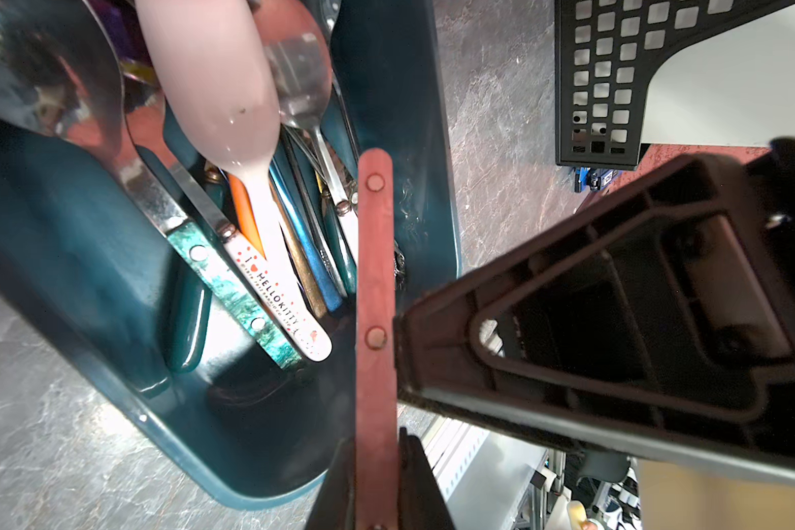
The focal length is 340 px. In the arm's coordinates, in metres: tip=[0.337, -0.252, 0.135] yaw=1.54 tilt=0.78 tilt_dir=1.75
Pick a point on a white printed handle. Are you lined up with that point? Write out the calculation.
White printed handle: pixel (293, 317)
Spot straight below the gripper: (219, 310)
Error right in the picture: about 0.027 m
Error up in the picture: about -0.003 m
Picture right, in the arm's axes = (cos(yaw), sin(yaw)) = (cos(1.54), sin(1.54)) = (0.031, 1.000)
Picture up, in the arm's axes = (-sin(yaw), cos(yaw)) = (-1.000, 0.031)
Move = error right * picture right + error up * picture up = 0.027 * (0.031, 1.000) + (-0.003) * (-1.000, 0.031) = (0.004, 0.027) m
Goal = tip + move = (0.337, -0.252) + (0.004, 0.027) = (0.341, -0.225) m
Distance to move = sqrt(0.004^2 + 0.027^2) = 0.027 m
Lined up (within 0.02 m)? 0.027 >= 0.02, so no
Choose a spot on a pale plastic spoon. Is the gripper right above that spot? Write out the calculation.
Pale plastic spoon: pixel (201, 37)
Spot straight below the gripper: (219, 310)
Error right in the picture: about -0.004 m
Error up in the picture: about 0.107 m
Picture right, in the arm's axes = (cos(yaw), sin(yaw)) = (cos(1.54), sin(1.54)) = (0.031, 1.000)
Picture up, in the arm's axes = (-sin(yaw), cos(yaw)) = (-1.000, 0.031)
Move = error right * picture right + error up * picture up = -0.004 * (0.031, 1.000) + 0.107 * (-1.000, 0.031) = (-0.107, -0.001) m
Goal = tip + move = (0.337, -0.252) + (-0.107, -0.001) = (0.230, -0.253) m
Distance to move = sqrt((-0.107)^2 + (-0.001)^2) = 0.107 m
Lined up (within 0.02 m)? 0.107 >= 0.02, so no
